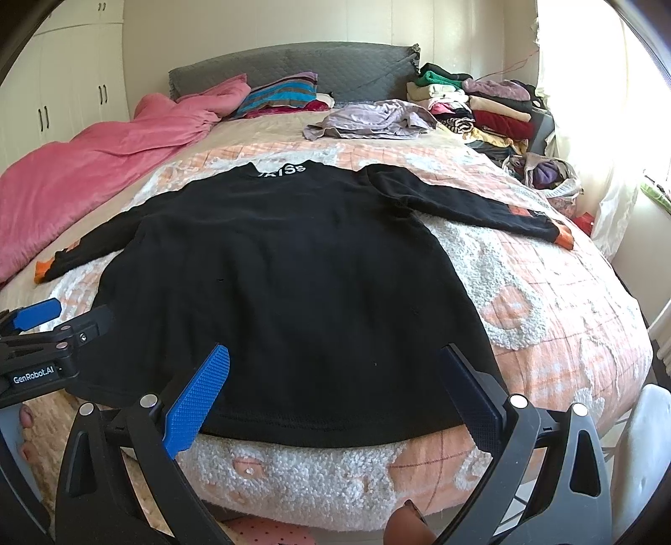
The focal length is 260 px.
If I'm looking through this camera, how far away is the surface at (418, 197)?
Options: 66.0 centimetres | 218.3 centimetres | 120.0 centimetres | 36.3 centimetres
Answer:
36.3 centimetres
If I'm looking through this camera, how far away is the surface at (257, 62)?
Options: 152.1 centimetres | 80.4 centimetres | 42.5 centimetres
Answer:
152.1 centimetres
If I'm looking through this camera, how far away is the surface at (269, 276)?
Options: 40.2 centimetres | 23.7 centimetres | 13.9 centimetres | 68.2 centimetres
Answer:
23.7 centimetres
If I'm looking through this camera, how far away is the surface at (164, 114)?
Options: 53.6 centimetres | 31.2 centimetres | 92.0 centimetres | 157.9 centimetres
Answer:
92.0 centimetres
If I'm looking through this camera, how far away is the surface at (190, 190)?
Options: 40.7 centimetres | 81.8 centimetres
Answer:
40.7 centimetres
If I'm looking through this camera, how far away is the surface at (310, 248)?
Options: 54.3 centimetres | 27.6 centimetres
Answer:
27.6 centimetres
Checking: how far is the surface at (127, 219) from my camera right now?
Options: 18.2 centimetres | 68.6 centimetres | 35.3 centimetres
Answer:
35.3 centimetres
